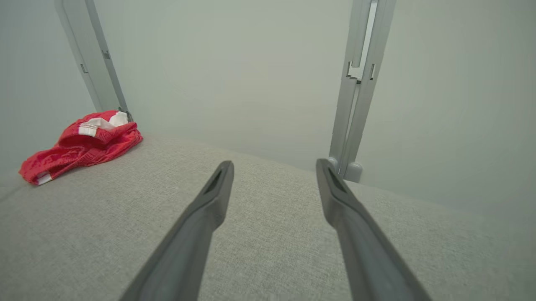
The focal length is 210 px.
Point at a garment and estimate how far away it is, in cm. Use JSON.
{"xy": [81, 144], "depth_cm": 33.4}
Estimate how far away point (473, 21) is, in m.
0.35
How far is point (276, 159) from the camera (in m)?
0.70
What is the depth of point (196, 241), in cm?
6.7
